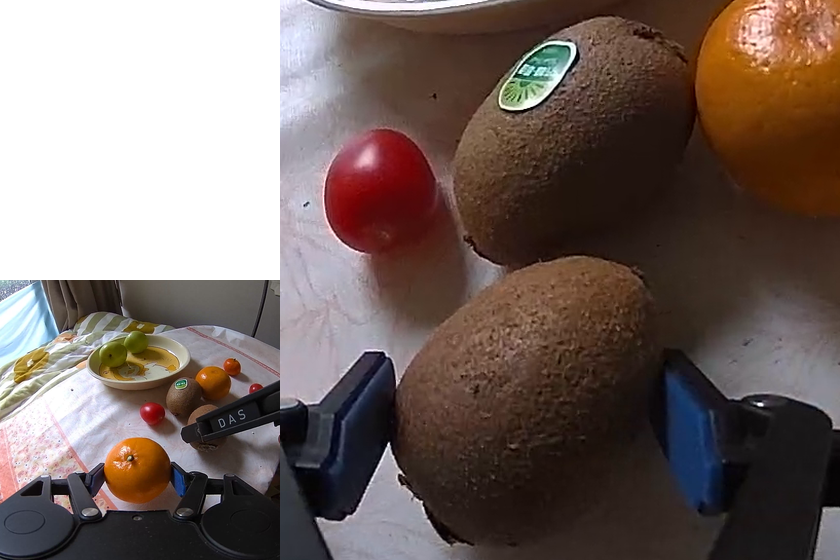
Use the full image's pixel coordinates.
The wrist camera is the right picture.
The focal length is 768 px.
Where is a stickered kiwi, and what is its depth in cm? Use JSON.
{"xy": [573, 141], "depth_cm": 16.3}
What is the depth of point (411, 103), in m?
0.23
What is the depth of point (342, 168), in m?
0.20
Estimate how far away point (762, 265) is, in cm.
17.1
